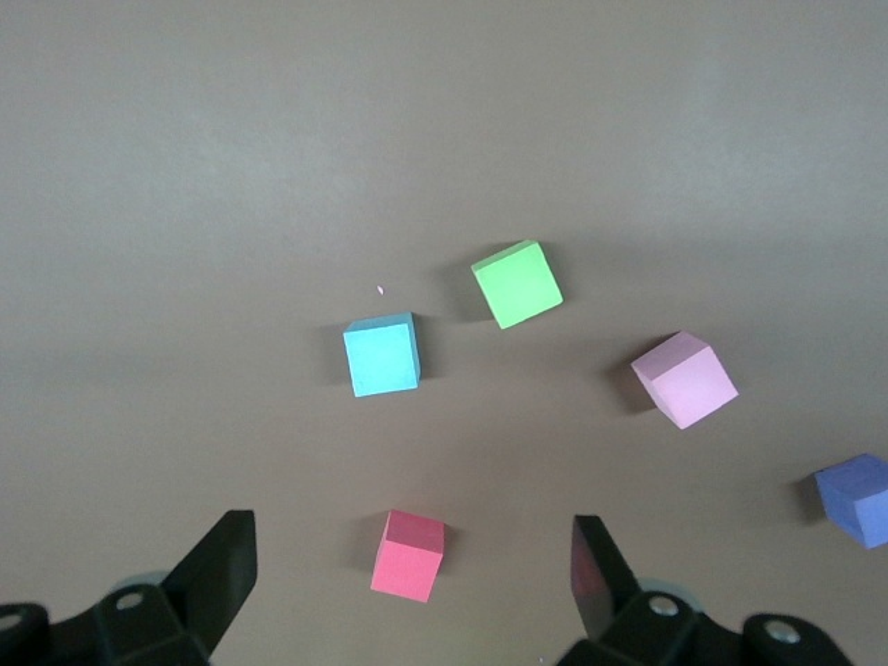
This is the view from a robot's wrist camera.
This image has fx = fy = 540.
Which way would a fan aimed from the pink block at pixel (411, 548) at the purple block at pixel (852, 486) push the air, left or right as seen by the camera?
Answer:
right
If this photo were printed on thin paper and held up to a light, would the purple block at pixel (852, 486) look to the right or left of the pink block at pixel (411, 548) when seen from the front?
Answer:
right
